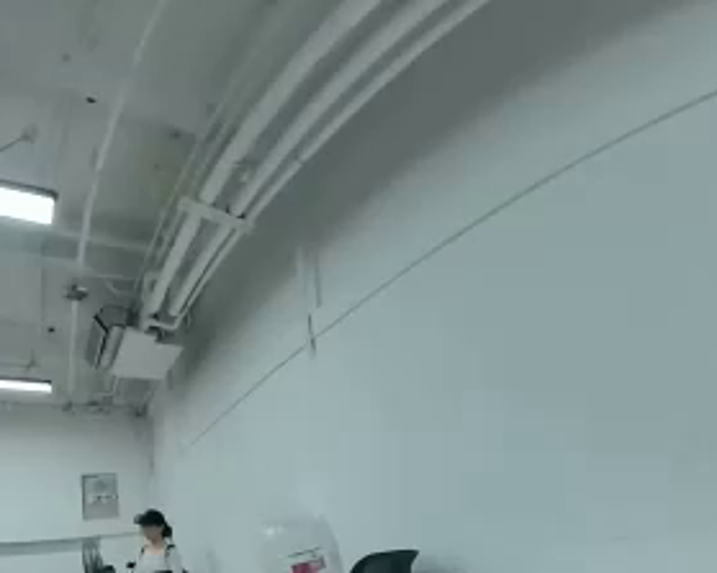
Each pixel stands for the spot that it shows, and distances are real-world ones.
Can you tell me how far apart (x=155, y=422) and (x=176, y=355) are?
82.52 inches

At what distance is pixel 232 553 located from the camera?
2.550 metres

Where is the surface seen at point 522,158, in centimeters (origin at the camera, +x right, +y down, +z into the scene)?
(54.6, -48.1, 131.2)

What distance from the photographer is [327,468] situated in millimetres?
1746

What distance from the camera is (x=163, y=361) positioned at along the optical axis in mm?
3701

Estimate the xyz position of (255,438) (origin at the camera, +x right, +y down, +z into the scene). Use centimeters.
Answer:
(-69.3, 92.1, 244.4)

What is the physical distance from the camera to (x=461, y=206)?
4.853 feet

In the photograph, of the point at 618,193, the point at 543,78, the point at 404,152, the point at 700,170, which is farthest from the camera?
the point at 404,152

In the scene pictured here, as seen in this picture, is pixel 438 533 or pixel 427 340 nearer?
pixel 438 533

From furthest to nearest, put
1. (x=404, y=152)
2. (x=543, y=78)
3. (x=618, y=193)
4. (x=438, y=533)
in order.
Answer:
(x=404, y=152) > (x=543, y=78) > (x=438, y=533) > (x=618, y=193)

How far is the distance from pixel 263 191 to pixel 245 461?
1677 millimetres

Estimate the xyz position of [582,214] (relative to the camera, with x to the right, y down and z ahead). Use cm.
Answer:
(64.4, -24.9, 105.6)

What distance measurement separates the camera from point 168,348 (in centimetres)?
351.7

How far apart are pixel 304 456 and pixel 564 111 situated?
1913mm

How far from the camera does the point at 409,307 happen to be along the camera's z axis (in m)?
1.544

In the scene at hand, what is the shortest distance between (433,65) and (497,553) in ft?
7.237

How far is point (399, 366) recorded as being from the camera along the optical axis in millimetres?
1502

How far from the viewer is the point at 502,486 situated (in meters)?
0.992

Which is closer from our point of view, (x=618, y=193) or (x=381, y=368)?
(x=618, y=193)

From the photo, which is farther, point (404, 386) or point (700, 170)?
point (404, 386)

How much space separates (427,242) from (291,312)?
41.70 inches

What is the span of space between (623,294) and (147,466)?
20.576 feet

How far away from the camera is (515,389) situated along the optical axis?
1.058m
